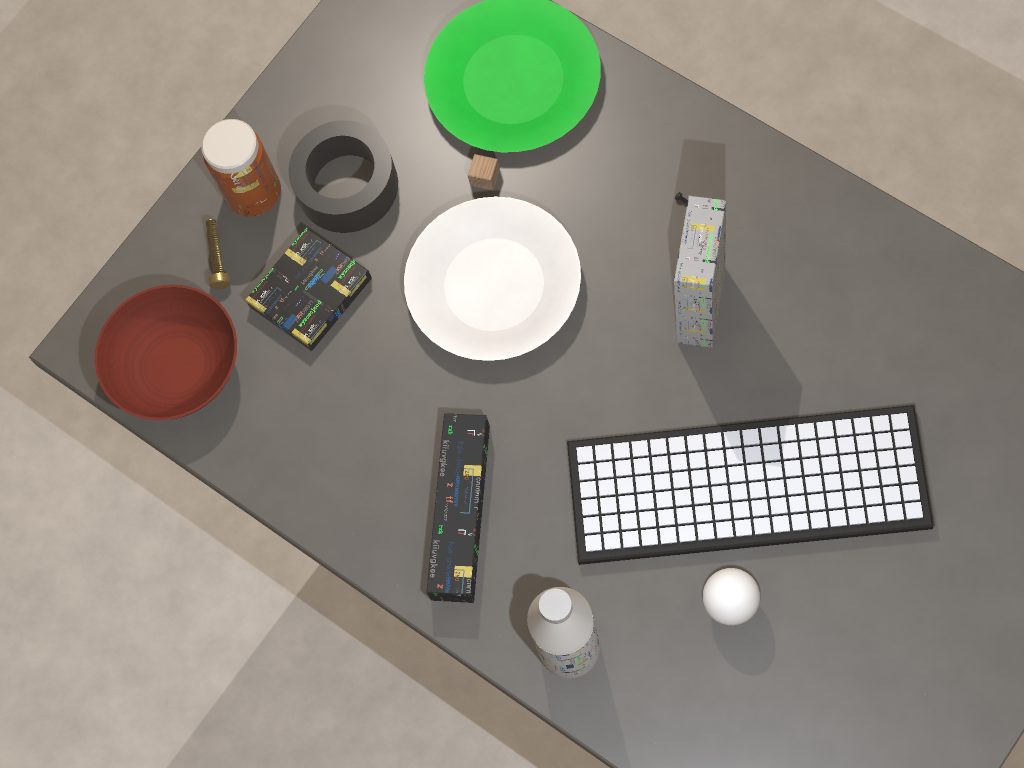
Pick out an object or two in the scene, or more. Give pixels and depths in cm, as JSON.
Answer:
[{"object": "keyboard", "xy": [748, 485], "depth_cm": 197.5}, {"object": "cube", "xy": [483, 172], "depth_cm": 211.2}]

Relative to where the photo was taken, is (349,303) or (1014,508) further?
(349,303)

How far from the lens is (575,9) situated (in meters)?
3.17

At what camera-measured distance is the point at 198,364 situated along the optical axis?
2092 millimetres

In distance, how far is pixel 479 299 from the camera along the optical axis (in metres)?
2.08

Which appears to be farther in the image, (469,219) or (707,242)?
(469,219)

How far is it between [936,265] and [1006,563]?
329 millimetres

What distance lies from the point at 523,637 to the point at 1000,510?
497 mm

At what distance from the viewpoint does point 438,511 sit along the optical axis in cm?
197.4

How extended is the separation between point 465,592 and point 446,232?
0.41m

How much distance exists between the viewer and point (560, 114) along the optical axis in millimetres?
2145

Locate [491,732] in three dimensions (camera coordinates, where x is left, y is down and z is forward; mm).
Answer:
(29, 499, 2778)

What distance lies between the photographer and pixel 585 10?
124.76 inches

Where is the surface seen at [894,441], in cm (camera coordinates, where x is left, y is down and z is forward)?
(-38.9, 5.9, 197.6)

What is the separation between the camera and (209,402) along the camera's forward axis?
2.04 metres

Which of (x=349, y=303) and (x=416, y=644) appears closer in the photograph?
(x=349, y=303)

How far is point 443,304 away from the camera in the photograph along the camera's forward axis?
2.08 meters

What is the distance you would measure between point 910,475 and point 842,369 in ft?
0.45
